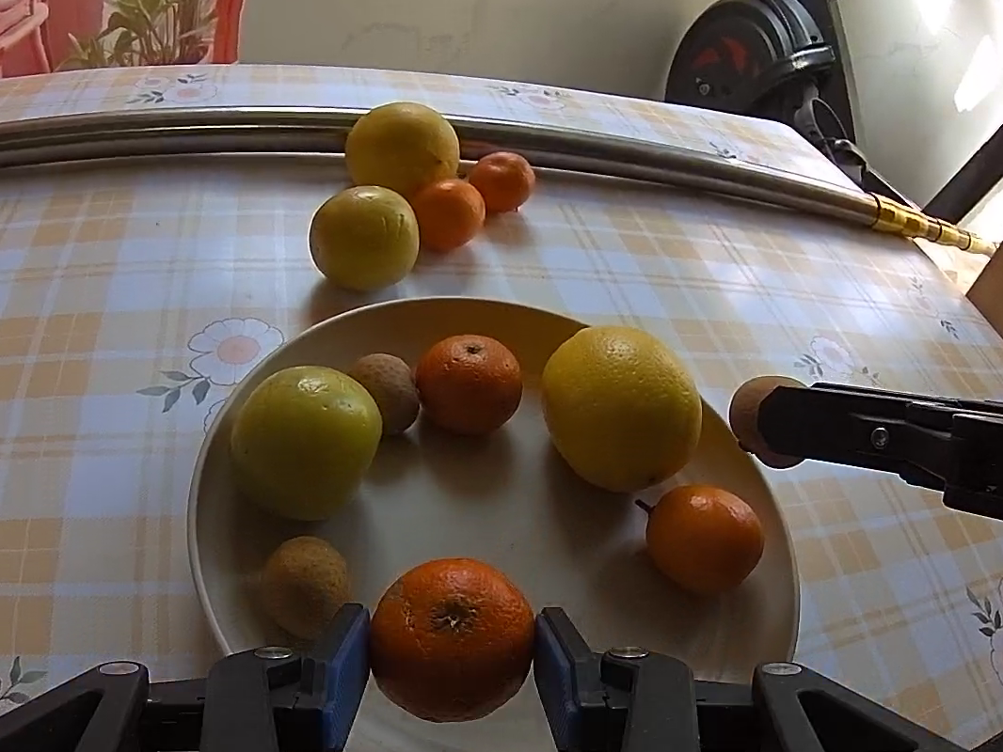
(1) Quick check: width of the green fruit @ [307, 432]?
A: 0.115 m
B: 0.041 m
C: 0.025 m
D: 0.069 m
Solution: B
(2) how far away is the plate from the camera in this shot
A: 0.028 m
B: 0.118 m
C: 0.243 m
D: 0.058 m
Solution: C
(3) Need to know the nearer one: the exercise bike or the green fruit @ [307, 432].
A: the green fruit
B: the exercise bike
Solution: A
